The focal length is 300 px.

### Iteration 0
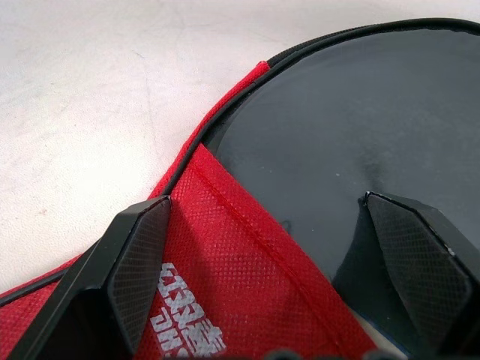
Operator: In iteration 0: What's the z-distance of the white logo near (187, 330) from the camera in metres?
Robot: Roughly 0.081 m.

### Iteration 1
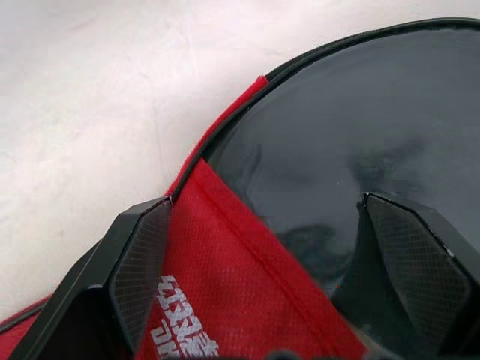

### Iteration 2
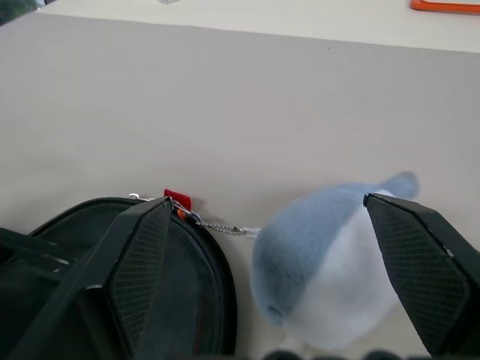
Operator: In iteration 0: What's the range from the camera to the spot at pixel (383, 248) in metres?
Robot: Roughly 0.086 m.
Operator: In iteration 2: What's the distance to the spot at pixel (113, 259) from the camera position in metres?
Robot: Roughly 0.064 m.
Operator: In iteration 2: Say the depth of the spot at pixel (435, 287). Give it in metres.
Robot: Roughly 0.068 m.
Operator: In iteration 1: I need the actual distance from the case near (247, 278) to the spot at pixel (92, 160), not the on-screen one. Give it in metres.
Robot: Roughly 0.097 m.
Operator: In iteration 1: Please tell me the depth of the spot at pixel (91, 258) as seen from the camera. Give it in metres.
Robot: Roughly 0.064 m.
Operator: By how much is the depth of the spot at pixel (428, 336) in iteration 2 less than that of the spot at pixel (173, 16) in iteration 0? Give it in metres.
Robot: 0.111 m.
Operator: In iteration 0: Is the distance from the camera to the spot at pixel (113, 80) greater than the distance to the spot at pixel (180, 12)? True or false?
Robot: False.
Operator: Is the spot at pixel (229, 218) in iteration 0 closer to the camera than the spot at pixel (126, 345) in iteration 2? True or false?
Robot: False.
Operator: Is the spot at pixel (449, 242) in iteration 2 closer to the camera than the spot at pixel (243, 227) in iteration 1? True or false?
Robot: True.
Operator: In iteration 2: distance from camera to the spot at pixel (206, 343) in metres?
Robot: Roughly 0.151 m.
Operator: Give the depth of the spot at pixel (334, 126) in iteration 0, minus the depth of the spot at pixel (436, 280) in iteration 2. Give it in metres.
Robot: 0.048 m.
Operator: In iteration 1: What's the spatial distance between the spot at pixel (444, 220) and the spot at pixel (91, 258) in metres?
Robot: Roughly 0.085 m.
